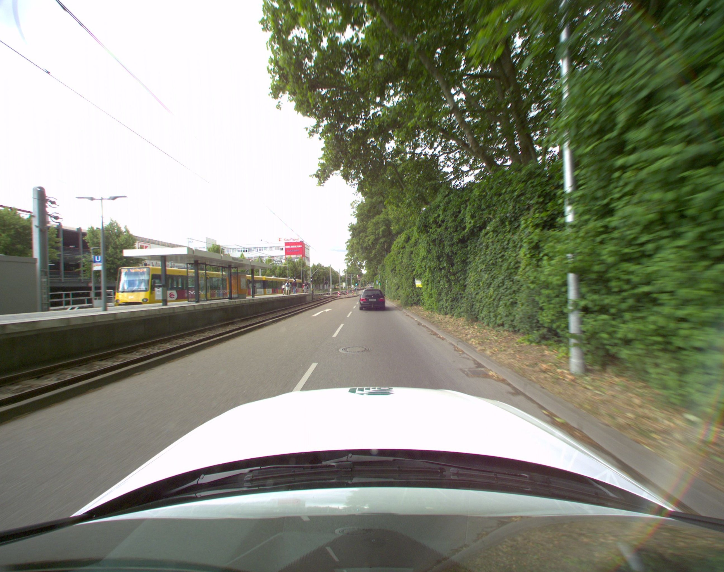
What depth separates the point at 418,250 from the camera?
14320mm

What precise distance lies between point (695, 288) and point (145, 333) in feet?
44.0

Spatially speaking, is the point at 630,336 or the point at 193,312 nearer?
the point at 630,336

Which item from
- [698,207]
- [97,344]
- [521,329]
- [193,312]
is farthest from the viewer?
[193,312]

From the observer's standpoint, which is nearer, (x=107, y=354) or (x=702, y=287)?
(x=702, y=287)

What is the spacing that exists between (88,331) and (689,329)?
12.3 m

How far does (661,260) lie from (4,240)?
3896 cm

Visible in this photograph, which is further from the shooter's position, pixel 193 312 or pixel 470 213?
pixel 193 312

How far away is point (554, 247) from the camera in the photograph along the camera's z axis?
349 cm

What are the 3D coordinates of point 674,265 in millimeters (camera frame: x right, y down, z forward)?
(2872, -177, 2529)

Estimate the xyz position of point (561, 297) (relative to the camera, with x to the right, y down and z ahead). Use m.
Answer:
(3.14, 0.21, 4.38)

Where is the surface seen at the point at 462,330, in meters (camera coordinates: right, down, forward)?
(2.90, 1.37, 8.20)

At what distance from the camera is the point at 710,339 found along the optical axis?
7.52ft

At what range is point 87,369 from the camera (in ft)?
20.7

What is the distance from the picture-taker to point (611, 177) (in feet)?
9.95

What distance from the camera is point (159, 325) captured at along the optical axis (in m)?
10.6

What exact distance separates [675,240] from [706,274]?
14.5 inches

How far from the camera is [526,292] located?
17.5 ft

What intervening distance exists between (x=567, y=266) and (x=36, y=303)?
20382 millimetres

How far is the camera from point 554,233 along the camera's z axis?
405 cm

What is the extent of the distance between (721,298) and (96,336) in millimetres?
12568

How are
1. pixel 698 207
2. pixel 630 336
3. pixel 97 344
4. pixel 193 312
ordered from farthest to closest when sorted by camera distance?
1. pixel 193 312
2. pixel 97 344
3. pixel 630 336
4. pixel 698 207

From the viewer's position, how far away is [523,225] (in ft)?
19.8
